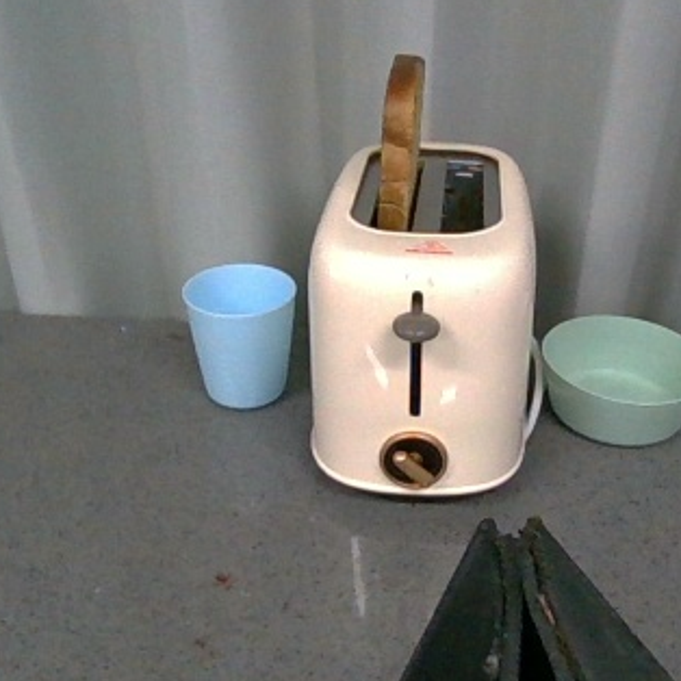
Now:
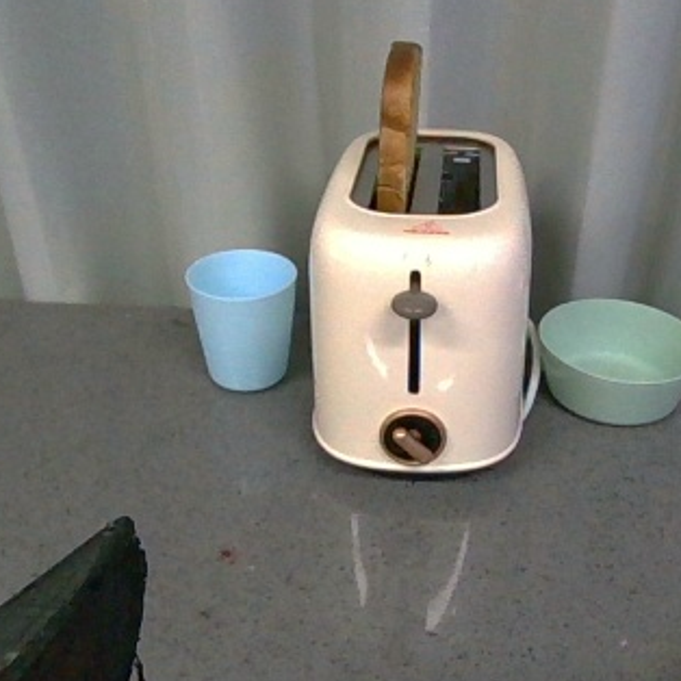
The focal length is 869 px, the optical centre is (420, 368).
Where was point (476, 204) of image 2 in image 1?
[479, 221]
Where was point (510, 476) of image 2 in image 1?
[512, 498]
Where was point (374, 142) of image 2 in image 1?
[375, 156]
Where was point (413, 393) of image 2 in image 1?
[414, 416]
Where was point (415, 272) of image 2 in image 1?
[417, 292]
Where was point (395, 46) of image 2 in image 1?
[398, 59]
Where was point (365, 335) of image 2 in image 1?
[365, 356]
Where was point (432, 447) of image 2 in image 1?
[433, 470]
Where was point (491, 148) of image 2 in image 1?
[494, 163]
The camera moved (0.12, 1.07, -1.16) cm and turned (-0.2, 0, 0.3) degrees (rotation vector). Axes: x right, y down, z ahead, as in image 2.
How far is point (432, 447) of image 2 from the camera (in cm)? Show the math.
In image 1: (433, 470)
Lens distortion: small
Without the rotation = (433, 470) rotated by (0.2, 0, -0.3) degrees = (434, 467)
Shift in y = 467 - 447 = 20 px
Pixels from centre = 467 - 368 = 99 px
Depth = (focal length · move down - pixels from centre · move ahead) / shift = (869 · 1.07 - 99 · (-1.16)) / 20 = (929.83 - (-114.84)) / 20 = 1044.67 / 20 = 52.2 cm
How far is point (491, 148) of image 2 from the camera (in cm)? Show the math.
In image 1: (494, 163)
Lens distortion: small
Without the rotation = (494, 163) rotated by (0.2, 0, -0.3) degrees = (493, 159)
Shift in y = 159 - 148 = 11 px
Pixels from centre = 159 - 368 = -209 px
Depth = (focal length · move down - pixels from centre · move ahead) / shift = (869 · 1.07 - (-209) · (-1.16)) / 11 = (929.83 - 242.44) / 11 = 687.39 / 11 = 62.5 cm
